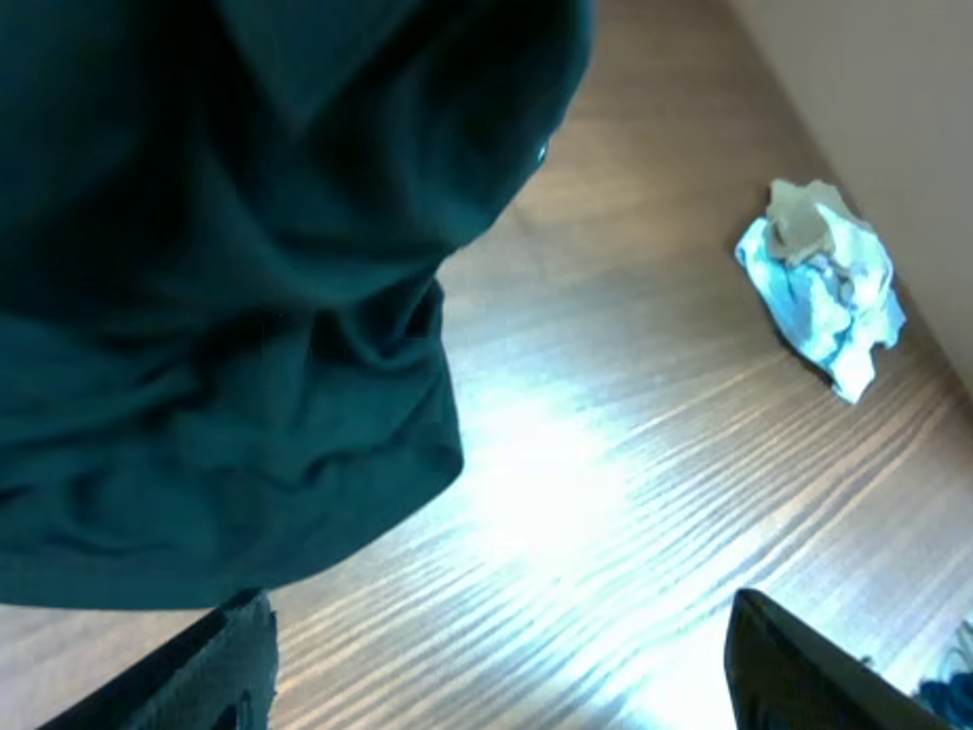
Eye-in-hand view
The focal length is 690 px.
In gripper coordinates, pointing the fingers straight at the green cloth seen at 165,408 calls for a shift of 171 mm to the left and 90 mm down.
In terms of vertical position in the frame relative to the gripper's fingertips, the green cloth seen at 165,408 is further up.
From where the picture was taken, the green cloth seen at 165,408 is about 341 mm away.
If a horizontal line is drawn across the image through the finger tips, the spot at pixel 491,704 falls below it.
